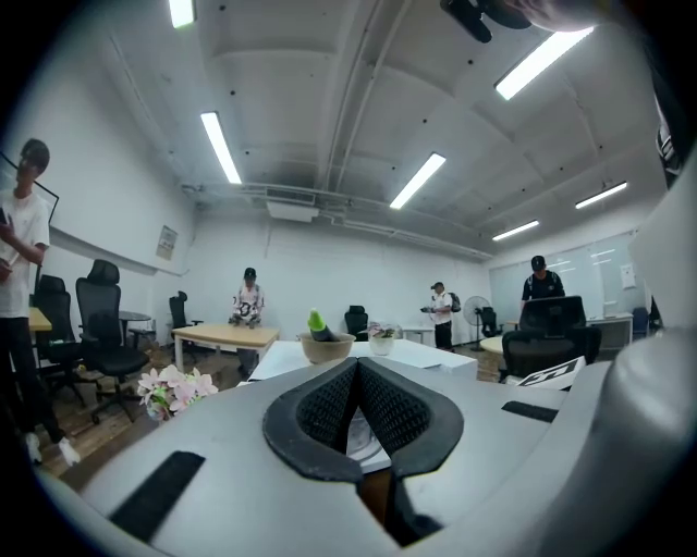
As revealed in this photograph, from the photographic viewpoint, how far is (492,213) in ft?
12.11

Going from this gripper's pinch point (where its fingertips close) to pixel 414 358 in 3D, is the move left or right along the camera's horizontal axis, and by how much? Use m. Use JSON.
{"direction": "right", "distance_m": 0.143}

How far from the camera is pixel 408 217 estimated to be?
4132 mm

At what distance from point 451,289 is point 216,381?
5.38 meters

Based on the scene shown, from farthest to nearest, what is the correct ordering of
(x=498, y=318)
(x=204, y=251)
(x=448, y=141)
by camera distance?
(x=498, y=318) → (x=204, y=251) → (x=448, y=141)

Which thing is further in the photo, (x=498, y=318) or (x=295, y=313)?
(x=498, y=318)

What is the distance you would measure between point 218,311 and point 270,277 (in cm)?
125.8

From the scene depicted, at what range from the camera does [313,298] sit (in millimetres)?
3231

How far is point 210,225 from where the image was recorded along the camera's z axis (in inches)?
111.47

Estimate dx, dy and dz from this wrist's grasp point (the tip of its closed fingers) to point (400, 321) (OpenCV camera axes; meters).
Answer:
(1.092, 0.956, 3.542)

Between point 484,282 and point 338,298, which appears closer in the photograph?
point 338,298

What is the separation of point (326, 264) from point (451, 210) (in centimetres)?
361.3

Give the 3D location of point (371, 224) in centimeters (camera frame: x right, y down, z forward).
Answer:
(39.2, -108.0, 322.3)

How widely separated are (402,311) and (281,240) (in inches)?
122.37

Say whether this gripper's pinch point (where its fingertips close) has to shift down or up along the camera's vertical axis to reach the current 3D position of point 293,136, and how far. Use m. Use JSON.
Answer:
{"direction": "up", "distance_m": 2.167}

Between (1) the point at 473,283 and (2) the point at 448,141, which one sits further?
(1) the point at 473,283

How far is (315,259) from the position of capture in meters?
3.37

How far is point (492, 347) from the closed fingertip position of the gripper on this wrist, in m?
1.88

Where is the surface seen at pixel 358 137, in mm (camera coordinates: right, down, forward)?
(97, -2176, 2090)

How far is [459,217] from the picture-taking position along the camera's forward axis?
163.23 inches

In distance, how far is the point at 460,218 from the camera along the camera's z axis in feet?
13.70

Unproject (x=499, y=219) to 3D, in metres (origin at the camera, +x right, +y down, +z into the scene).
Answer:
(4.325, -1.737, 3.747)

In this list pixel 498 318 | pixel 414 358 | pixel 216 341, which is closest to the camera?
pixel 414 358

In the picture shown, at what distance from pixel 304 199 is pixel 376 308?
2.63m

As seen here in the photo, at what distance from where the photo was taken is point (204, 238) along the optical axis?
2754mm

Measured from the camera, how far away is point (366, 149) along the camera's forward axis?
231.5 cm

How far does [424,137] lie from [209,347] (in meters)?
5.38
